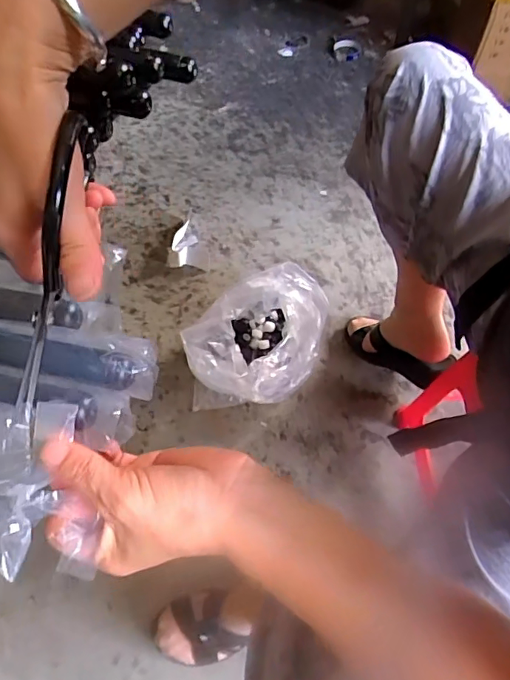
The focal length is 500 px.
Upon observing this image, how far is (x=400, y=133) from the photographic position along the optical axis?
57.5 cm

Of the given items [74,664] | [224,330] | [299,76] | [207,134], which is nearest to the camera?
[74,664]

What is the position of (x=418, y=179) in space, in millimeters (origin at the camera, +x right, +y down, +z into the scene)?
(186, -183, 573)

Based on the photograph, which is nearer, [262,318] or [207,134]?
[262,318]

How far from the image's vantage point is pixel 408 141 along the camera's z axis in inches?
22.53

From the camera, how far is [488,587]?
347 millimetres

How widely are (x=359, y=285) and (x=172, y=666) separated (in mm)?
719

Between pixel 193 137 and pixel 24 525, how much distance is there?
3.766 ft

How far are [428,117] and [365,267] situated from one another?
1.634 feet

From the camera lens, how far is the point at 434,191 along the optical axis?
0.57 metres

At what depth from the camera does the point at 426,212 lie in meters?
0.58

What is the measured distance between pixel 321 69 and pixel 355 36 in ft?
0.62

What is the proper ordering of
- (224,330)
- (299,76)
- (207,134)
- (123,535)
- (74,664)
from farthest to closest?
1. (299,76)
2. (207,134)
3. (224,330)
4. (74,664)
5. (123,535)

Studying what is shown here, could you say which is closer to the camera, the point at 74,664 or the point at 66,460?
the point at 66,460

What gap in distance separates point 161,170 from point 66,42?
1.00 meters

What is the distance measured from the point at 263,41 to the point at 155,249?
804mm

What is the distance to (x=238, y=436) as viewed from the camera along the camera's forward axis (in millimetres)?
863

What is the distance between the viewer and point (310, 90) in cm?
133.5

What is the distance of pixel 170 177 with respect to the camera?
118.2 centimetres

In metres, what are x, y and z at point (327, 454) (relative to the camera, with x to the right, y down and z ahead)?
(0.120, 0.190, 0.837)

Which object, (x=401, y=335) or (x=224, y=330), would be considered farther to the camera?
(x=224, y=330)

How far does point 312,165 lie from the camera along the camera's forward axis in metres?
1.20

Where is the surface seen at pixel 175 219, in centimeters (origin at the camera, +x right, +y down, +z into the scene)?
(-17.5, -26.4, 110.8)
